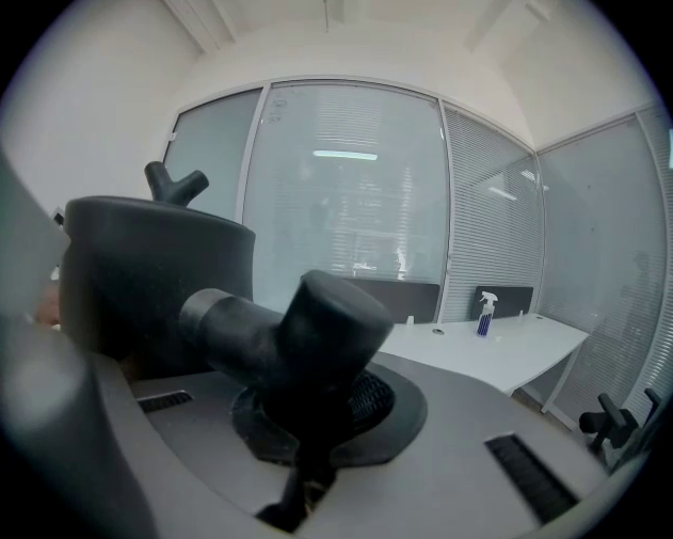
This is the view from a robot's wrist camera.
**Question:** If I'm looking through this camera, how far away is the spot at column 390, row 168? A rough figure will do.
**Answer:** Somewhere near 82 cm.

**Question:** Estimate the camera's range to the spot at column 437, row 313. A rough figure will do.
**Answer:** 89 cm.

**Question:** Looking at this photo, what's the depth of the spot at column 302, row 143? A rough figure will do.
**Answer:** Around 80 cm.

**Question:** Estimate how far from the lens the spot at column 286, row 292 is. A rough figure will do.
**Answer:** The depth is 92 cm.

